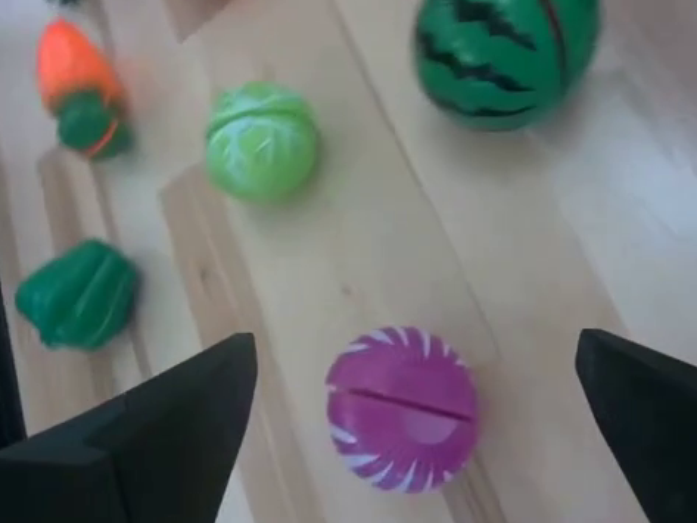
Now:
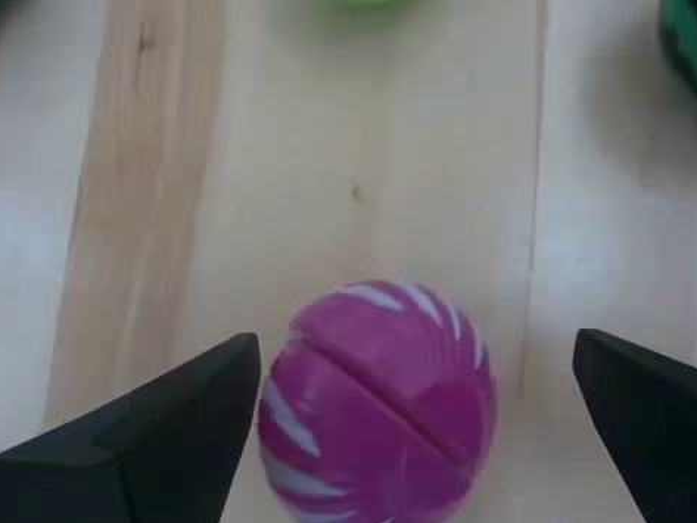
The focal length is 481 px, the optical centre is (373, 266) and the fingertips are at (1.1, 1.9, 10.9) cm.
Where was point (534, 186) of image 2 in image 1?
[439, 225]
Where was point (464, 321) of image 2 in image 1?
[412, 332]
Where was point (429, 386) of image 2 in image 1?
[397, 378]
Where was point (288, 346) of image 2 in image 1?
[327, 396]
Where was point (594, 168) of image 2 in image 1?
[469, 192]
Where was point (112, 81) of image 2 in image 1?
[197, 302]
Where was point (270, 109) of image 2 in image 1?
[279, 271]
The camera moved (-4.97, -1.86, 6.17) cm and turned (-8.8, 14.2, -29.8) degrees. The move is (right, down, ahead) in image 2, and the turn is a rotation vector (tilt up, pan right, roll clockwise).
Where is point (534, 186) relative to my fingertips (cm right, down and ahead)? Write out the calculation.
Same point in image 1: (439, 225)
Lens distortion: small
With the camera's turn undone = (439, 225) rotated by (8.8, -14.2, 29.8) degrees = (355, 161)
Disparity in x = 355 - 534 = -179 px
Pixels from centre = 355 - 373 = -18 px
Depth = (focal length * move right - pixels from centre * move ahead) / disparity = (481 * (-4.97) - (-18) * 6.17) / (-179) = (-2390.57 - (-111.06)) / (-179) = -2279.51 / (-179) = 12.7 cm
Right of the camera = (x - centre x) * depth / focal length = (534 - 373) * 12.7 / 481 = 4.3 cm
Down from the camera = (y - centre y) * depth / focal length = (186 - 266) * 12.7 / 481 = -2.1 cm
From the fingertips = (right, down, depth) - fingertips = (4.3, -2.1, 12.7) - (1.1, 1.9, 10.9) = (3.2, -4.0, 1.8) cm
Between the fingers? no
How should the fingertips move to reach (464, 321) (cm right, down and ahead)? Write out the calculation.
Same point in image 1: (412, 332)
Lens distortion: small
With the camera's turn undone = (412, 332) rotated by (8.8, -14.2, 29.8) degrees = (278, 241)
Disparity in x = 278 - 464 = -186 px
Pixels from centre = 278 - 373 = -95 px
Depth = (focal length * move right - pixels from centre * move ahead) / disparity = (481 * (-4.97) - (-95) * 6.17) / (-186) = (-2390.57 - (-586.15)) / (-186) = -1804.42 / (-186) = 9.7 cm
Right of the camera = (x - centre x) * depth / focal length = (464 - 373) * 9.7 / 481 = 1.8 cm
Down from the camera = (y - centre y) * depth / focal length = (321 - 266) * 9.7 / 481 = 1.1 cm
From the fingertips = (right, down, depth) - fingertips = (1.8, 1.1, 9.7) - (1.1, 1.9, 10.9) = (0.7, -0.8, -1.2) cm
Between the fingers? maybe
